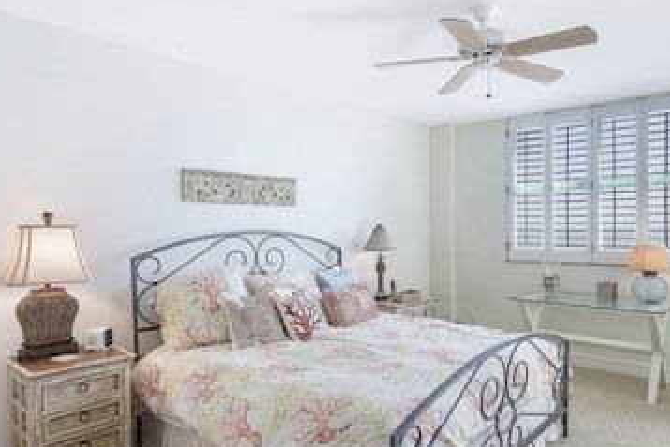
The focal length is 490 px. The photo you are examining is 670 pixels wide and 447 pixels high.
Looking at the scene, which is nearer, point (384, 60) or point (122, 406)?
point (122, 406)

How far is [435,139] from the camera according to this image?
578 centimetres

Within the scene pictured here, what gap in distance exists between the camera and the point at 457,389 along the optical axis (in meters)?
2.22

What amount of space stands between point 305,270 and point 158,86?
6.16 feet

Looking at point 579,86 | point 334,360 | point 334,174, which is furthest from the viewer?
point 334,174

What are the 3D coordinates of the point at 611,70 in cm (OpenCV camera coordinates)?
(214, -118, 356)

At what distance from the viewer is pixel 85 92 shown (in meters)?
3.34

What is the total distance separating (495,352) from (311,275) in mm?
1848

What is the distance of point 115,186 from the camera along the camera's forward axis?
3.45 m

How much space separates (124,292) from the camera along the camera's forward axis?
136 inches

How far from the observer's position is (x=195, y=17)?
9.87ft

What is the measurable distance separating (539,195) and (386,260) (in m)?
1.78

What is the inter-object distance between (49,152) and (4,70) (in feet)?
1.59

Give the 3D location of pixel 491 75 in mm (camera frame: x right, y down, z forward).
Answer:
(1268, -1175, 3799)

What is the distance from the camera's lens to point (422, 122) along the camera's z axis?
557 centimetres

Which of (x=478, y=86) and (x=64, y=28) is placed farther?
(x=478, y=86)

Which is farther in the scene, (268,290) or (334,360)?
(268,290)

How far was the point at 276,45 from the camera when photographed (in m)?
3.38

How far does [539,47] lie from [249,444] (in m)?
2.39

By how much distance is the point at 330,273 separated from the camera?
4.10 metres

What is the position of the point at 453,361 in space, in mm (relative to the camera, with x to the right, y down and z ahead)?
(667, 763, 2588)

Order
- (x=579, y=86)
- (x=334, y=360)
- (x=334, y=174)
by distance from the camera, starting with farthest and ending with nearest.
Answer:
(x=334, y=174), (x=579, y=86), (x=334, y=360)

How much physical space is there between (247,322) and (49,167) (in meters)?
1.49
